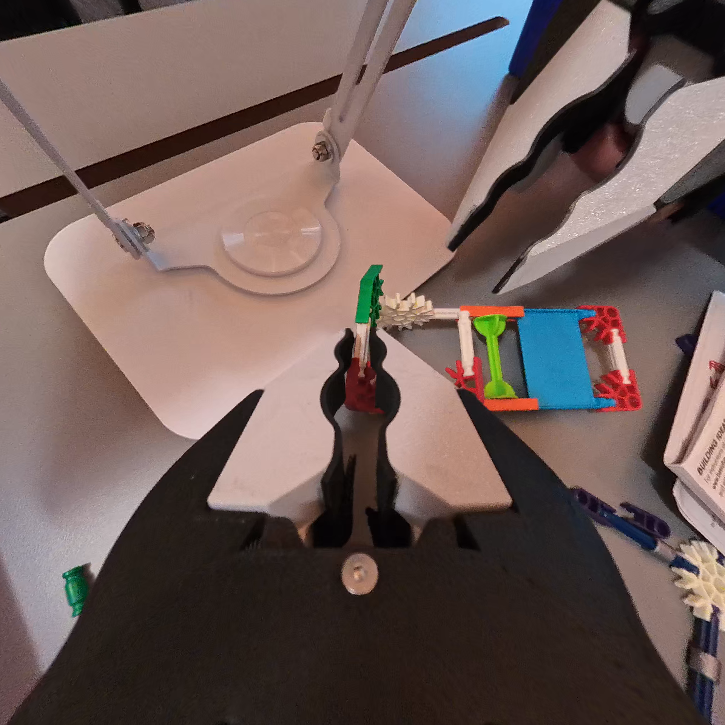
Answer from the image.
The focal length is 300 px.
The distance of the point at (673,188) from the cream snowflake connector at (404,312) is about 4.5in.
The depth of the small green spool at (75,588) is 4.9in.
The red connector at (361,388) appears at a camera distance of 5.6in.
